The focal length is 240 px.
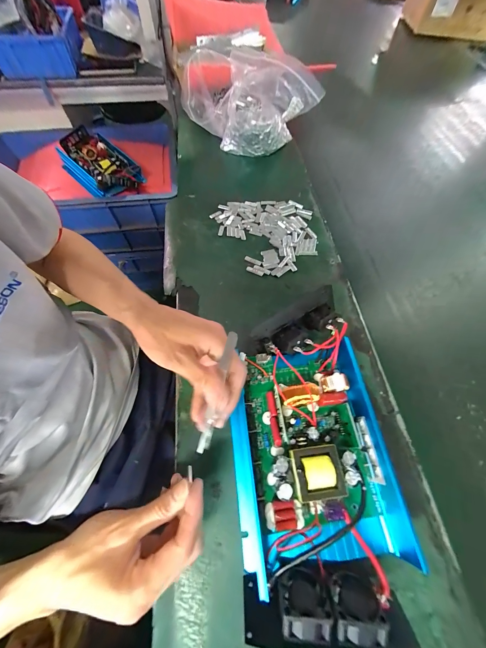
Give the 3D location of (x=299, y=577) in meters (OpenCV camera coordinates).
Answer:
(0.051, 0.230, 0.217)

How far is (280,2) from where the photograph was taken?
0.95m

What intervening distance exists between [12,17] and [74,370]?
2.848 feet

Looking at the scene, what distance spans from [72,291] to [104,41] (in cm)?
84.4

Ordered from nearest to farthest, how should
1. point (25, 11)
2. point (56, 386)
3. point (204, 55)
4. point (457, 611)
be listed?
point (457, 611)
point (56, 386)
point (204, 55)
point (25, 11)

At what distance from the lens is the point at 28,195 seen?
0.25 metres

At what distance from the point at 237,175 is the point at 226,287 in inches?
12.94

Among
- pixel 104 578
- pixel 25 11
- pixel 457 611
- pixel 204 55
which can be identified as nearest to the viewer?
pixel 104 578

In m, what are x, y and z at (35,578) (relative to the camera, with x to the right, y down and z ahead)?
(-0.155, 0.190, 0.179)

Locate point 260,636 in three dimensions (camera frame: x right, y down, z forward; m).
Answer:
(0.014, 0.247, 0.189)

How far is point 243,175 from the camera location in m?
0.55

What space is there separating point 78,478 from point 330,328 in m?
0.43

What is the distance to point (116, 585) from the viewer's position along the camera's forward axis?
17.2cm

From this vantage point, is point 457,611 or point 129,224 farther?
point 129,224

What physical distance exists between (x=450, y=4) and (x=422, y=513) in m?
1.36

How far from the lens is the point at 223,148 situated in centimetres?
55.0

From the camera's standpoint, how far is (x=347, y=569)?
0.23m

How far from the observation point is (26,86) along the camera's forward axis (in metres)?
0.65

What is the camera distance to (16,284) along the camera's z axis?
233 mm

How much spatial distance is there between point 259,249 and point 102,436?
0.40 meters

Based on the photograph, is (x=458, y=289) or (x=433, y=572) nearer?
(x=433, y=572)

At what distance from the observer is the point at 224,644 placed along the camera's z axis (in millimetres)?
215

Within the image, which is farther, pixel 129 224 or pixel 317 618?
pixel 129 224
